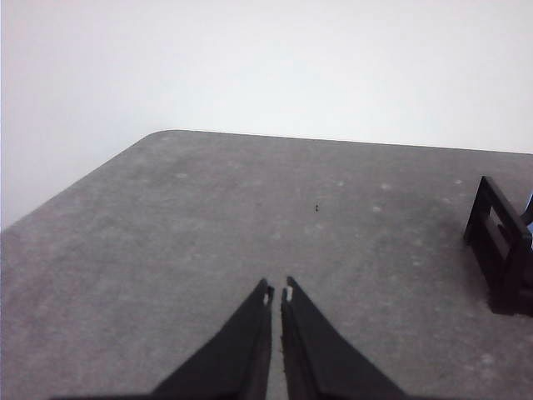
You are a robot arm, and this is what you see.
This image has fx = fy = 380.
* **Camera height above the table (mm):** 233
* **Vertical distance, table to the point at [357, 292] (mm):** 0
